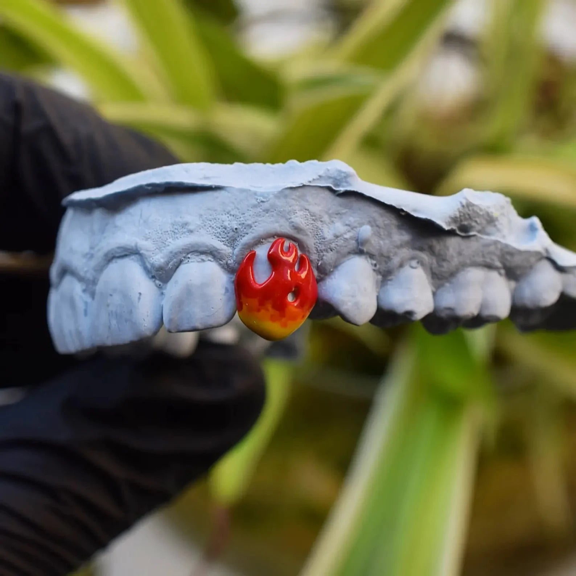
What width must the gripper clear to close on the flame-shaped tooth cap at (276,292) (millimetres)? Roughly is fine. -> 9mm
What's the camera's distance to the flame-shaped tooth cap at (276,292) (millimetres)? Roughly is fine. -> 88mm
Give the depth of the front tooth at (125,304) relative to the camera. (Unit: millimetres) Roughly is fine. -> 95mm
